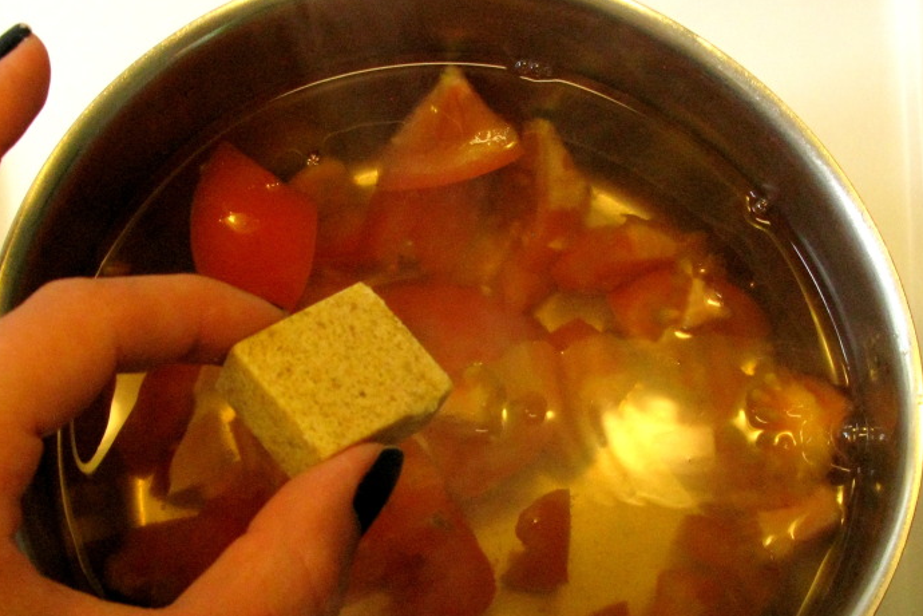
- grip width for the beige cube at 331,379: 2.4 centimeters.
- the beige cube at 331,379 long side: 3.5 centimeters.
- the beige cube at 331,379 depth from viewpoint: 19.2 centimeters.
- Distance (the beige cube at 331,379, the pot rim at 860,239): 9.1 centimeters.
